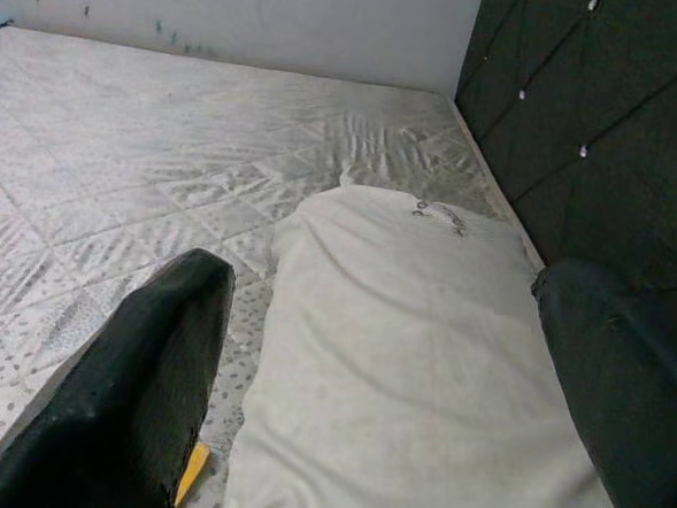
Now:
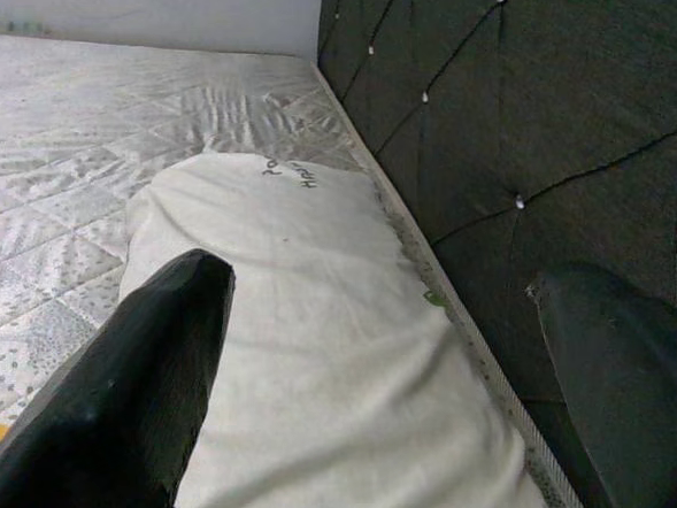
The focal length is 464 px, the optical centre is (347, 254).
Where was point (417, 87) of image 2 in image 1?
[576, 140]
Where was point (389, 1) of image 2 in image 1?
[553, 48]
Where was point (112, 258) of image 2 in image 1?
[252, 273]
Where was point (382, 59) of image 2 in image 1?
[535, 105]
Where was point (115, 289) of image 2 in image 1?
[254, 305]
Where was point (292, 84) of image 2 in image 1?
[429, 120]
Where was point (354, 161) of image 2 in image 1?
[489, 206]
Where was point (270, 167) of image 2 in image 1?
[420, 208]
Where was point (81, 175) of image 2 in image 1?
[230, 188]
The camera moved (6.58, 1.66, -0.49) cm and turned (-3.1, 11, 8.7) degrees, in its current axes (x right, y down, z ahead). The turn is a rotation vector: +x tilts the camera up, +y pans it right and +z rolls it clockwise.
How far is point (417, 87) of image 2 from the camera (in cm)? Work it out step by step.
Match in image 1: (576, 140)
Lens distortion: small
With the camera's turn undone = (576, 140) rotated by (3.1, -11, -8.7) degrees = (457, 96)
Shift in x = 457 - 417 = 40 px
Pixels from centre = 457 - 347 = 110 px
Depth = (focal length * move right - pixels from centre * move ahead) / shift = (464 * 6.58 - 110 * (-0.49)) / 40 = (3053.12 - (-53.9)) / 40 = 3107.02 / 40 = 77.7 cm
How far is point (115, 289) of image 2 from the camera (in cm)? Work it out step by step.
Match in image 1: (254, 305)
Lens distortion: small
With the camera's turn undone = (254, 305) rotated by (3.1, -11, -8.7) degrees = (165, 303)
Shift in x = 165 - 115 = 50 px
Pixels from centre = 165 - 347 = -182 px
Depth = (focal length * move right - pixels from centre * move ahead) / shift = (464 * 6.58 - (-182) * (-0.49)) / 50 = (3053.12 - 89.18) / 50 = 2963.94 / 50 = 59.3 cm
